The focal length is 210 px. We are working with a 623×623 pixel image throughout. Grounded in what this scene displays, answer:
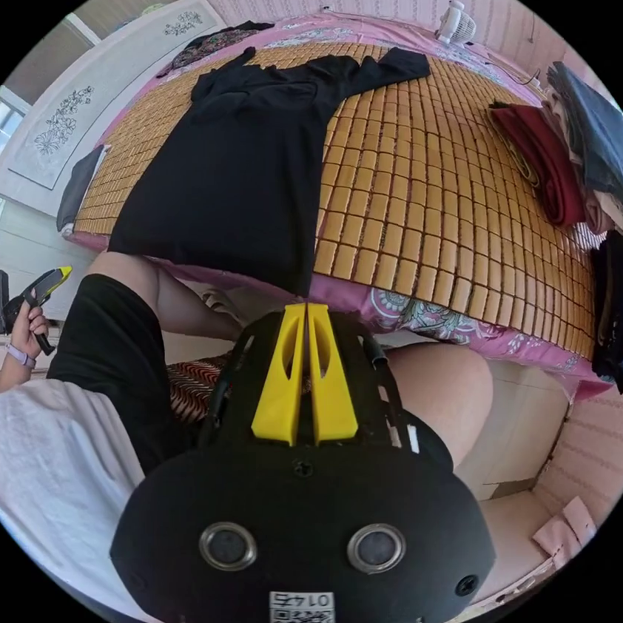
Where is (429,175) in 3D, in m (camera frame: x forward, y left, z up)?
(0.336, -0.249, 0.277)

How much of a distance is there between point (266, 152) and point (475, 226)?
0.478 metres

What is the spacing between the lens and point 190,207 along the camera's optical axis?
0.403 metres

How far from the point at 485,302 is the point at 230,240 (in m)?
0.504

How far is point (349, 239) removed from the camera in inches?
13.65

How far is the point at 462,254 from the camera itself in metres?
0.315

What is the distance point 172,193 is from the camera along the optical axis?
419 millimetres

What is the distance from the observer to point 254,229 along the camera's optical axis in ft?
1.223

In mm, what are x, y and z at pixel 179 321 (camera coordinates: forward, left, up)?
(708, 512, -43)

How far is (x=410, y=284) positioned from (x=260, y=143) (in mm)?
462

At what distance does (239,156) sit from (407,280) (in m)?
0.468

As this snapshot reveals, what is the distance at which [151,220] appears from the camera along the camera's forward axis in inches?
16.70

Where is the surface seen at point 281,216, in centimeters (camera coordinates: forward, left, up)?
(36.5, 5.6, 17.9)

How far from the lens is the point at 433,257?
1.056 ft

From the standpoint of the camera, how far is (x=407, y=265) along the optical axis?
1.080 ft

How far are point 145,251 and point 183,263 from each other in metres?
0.174

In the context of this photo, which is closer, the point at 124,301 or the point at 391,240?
the point at 391,240

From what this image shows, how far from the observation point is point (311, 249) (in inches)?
13.79

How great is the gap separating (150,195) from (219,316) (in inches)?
23.31
